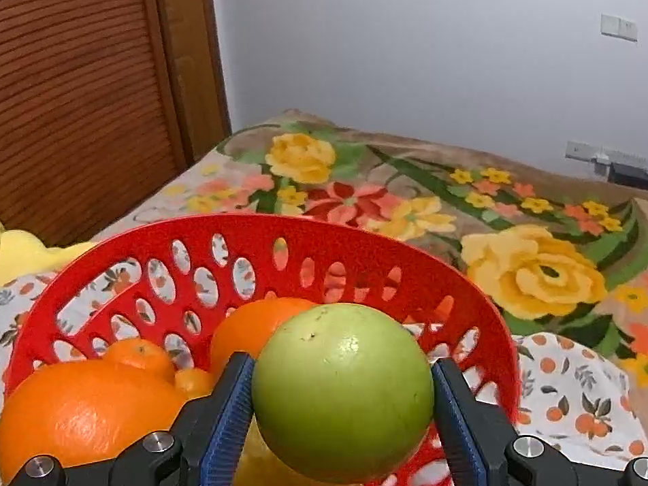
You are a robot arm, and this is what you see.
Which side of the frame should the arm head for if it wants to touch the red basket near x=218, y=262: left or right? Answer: Left
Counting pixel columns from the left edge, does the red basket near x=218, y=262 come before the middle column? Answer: Yes
